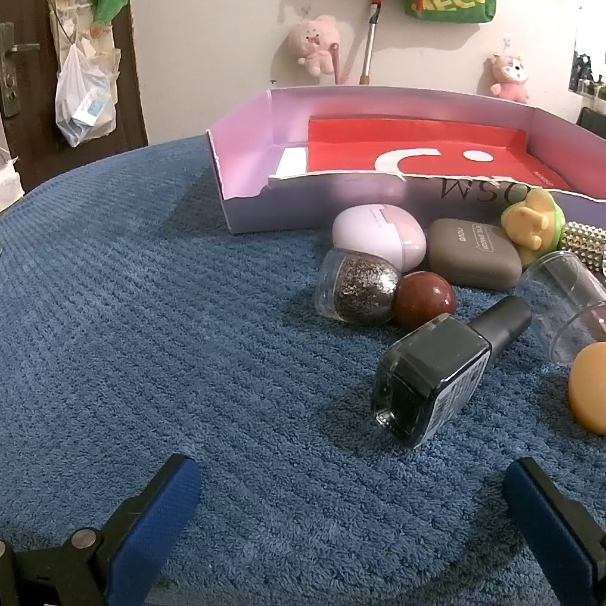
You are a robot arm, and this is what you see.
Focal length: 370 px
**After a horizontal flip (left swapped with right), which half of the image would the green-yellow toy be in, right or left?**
left

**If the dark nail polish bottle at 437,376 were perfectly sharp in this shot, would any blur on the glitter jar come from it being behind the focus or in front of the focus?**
behind the focus

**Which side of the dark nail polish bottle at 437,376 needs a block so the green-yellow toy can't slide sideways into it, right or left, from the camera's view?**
right

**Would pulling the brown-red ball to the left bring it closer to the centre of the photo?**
yes

